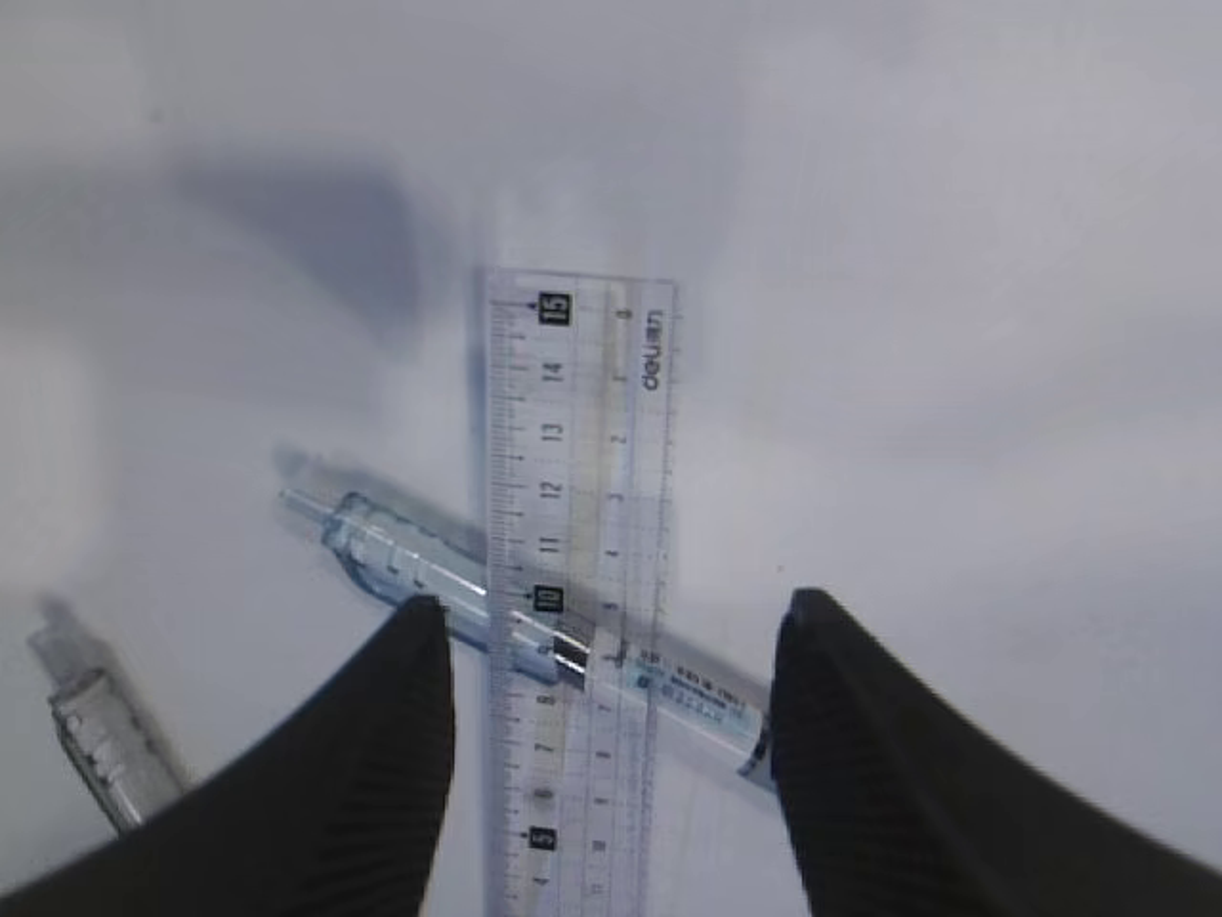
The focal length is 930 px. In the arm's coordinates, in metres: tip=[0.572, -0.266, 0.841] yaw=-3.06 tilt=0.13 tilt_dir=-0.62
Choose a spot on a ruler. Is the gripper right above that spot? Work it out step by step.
Ruler: at (579, 344)
Where the gripper would land: (624, 499)
Offset right in the image ~ -0.007 m
Offset up in the image ~ 0.028 m
Image right, in the arm's axes = (cos(yaw), sin(yaw)) = (cos(-3.06), sin(-3.06)) = (-0.997, -0.082)
Image up, in the arm's axes = (-sin(yaw), cos(yaw)) = (0.082, -0.997)
Move = offset right * image right + offset up * image up = -0.007 * (-0.997, -0.082) + 0.028 * (0.082, -0.997) = (0.009, -0.027) m
Goal = tip + move = (0.572, -0.266) + (0.009, -0.027) = (0.581, -0.293) m
Length of the move = sqrt(0.009**2 + (-0.027)**2) = 0.028 m
Lined up (within 0.02 m)? 0.028 >= 0.02, so no
